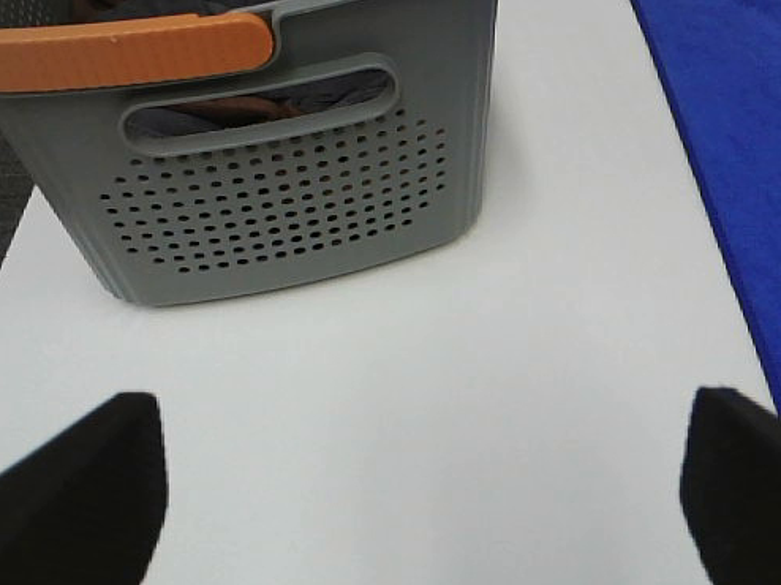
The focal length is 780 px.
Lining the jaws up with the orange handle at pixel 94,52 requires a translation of 12 centimeters to the left and 3 centimeters up.
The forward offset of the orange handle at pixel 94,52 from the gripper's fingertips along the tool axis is 21 centimeters.
